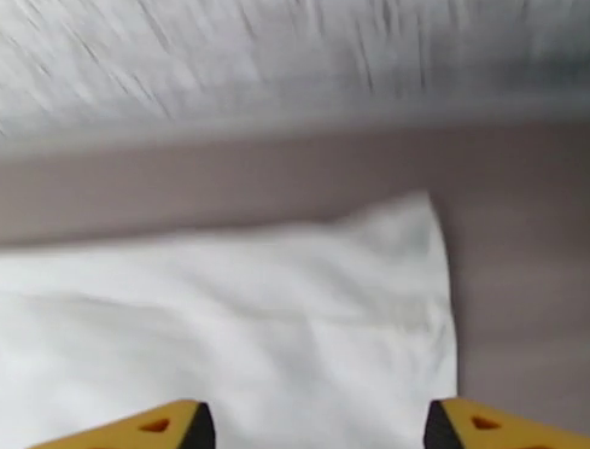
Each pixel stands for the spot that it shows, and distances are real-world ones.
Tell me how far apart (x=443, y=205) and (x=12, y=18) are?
0.191 meters

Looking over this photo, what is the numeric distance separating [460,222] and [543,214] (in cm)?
3.3

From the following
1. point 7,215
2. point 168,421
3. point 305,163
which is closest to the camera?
point 168,421

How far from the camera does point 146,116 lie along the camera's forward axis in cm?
23.5

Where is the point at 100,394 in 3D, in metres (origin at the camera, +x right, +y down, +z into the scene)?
(-0.087, 0.077, 0.204)

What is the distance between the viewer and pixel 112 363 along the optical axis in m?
0.206

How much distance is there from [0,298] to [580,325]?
0.267 m

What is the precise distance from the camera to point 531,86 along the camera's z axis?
19.1cm

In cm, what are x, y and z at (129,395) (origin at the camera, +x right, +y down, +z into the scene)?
(-7.1, 7.4, 20.1)

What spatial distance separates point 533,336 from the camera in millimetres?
168

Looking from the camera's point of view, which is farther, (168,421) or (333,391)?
(333,391)

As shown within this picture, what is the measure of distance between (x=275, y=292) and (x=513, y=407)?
100 mm

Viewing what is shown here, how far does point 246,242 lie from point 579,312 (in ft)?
0.434

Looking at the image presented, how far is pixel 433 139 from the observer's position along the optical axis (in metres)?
0.195

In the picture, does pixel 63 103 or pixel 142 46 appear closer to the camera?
pixel 142 46

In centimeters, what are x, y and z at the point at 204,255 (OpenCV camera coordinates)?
(-3.7, 1.3, 20.7)

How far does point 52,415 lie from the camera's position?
0.208m

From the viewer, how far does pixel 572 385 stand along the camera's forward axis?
0.523 feet

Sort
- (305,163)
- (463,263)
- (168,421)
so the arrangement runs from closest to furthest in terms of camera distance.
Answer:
(168,421)
(463,263)
(305,163)

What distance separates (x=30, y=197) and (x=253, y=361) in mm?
146

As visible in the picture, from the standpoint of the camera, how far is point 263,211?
0.205 m

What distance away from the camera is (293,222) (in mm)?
200

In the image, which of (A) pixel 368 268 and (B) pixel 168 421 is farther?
(A) pixel 368 268
